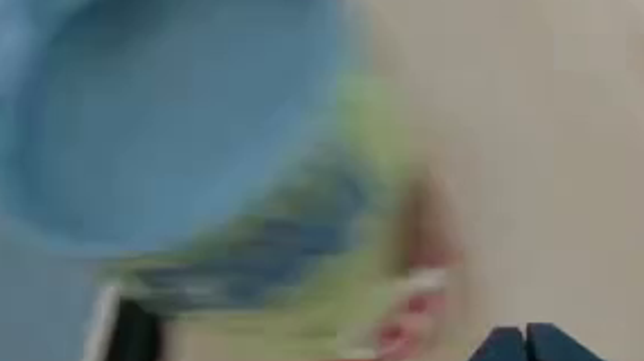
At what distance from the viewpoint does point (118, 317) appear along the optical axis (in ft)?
1.210

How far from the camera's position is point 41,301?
157.3cm

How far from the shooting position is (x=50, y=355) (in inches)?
58.97

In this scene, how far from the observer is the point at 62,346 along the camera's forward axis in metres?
1.497
